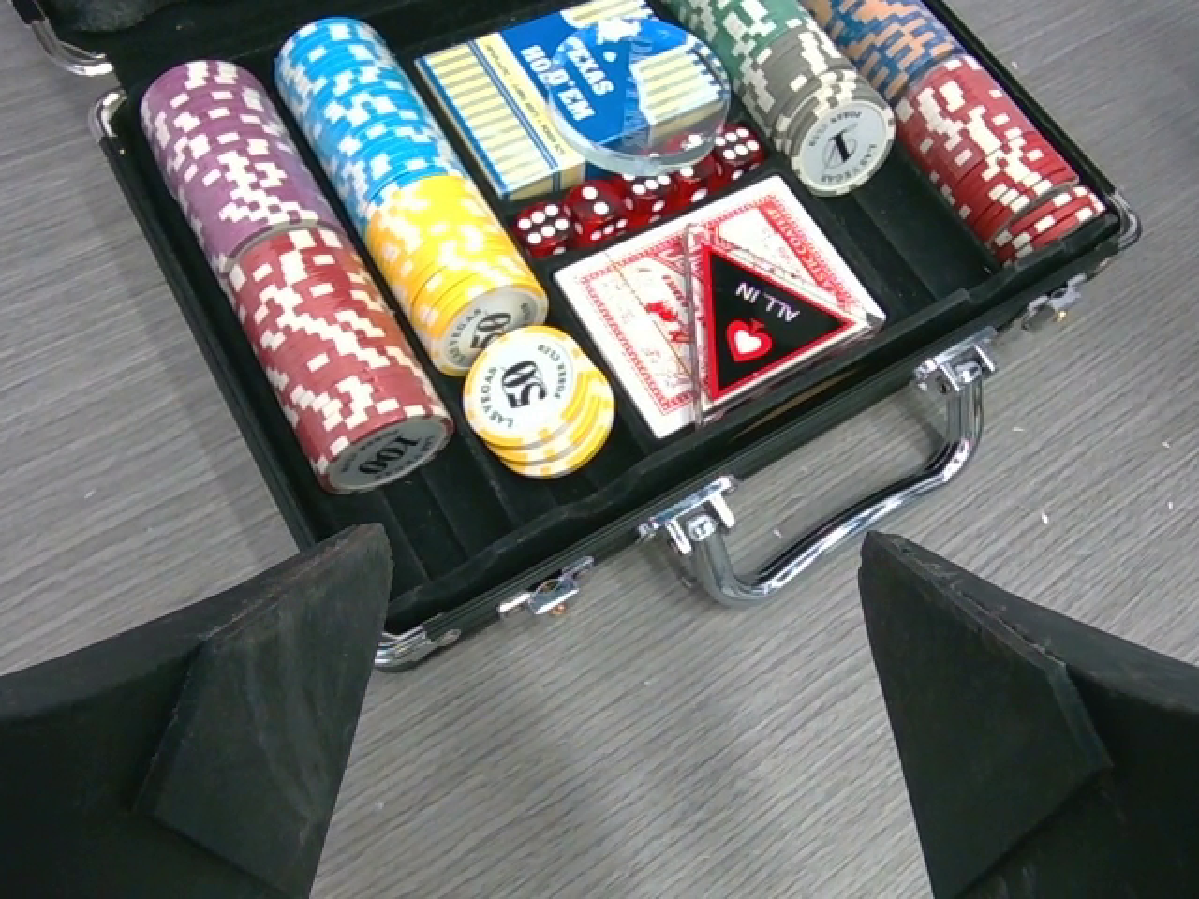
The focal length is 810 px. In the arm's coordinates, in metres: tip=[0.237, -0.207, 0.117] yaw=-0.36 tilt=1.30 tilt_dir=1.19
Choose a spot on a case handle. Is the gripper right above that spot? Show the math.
Case handle: pixel (694, 523)
Where the gripper would land: (587, 655)
Offset right in the image ~ 0.027 m
Offset up in the image ~ 0.031 m
Image right, in the arm's axes = (cos(yaw), sin(yaw)) = (cos(-0.36), sin(-0.36)) = (0.936, -0.352)
Image up, in the arm's axes = (-sin(yaw), cos(yaw)) = (0.352, 0.936)
Move = offset right * image right + offset up * image up = 0.027 * (0.936, -0.352) + 0.031 * (0.352, 0.936) = (0.036, 0.020) m
New position = tip + move = (0.237, -0.207) + (0.036, 0.020) = (0.273, -0.187) m
Distance to move = sqrt(0.036**2 + 0.020**2) = 0.041 m
Lined up (within 0.02 m)? 0.041 >= 0.02, so no
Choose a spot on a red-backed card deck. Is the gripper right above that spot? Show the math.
Red-backed card deck: pixel (799, 300)
Where the gripper would land: (587, 655)
Offset right in the image ~ 0.062 m
Offset up in the image ~ 0.106 m
Image right, in the arm's axes = (cos(yaw), sin(yaw)) = (cos(-0.36), sin(-0.36)) = (0.936, -0.352)
Image up, in the arm's axes = (-sin(yaw), cos(yaw)) = (0.352, 0.936)
Move = offset right * image right + offset up * image up = 0.062 * (0.936, -0.352) + 0.106 * (0.352, 0.936) = (0.095, 0.077) m
New position = tip + move = (0.237, -0.207) + (0.095, 0.077) = (0.332, -0.130) m
Distance to move = sqrt(0.095**2 + 0.077**2) = 0.122 m
Lined up (within 0.02 m)? 0.122 >= 0.02, so no
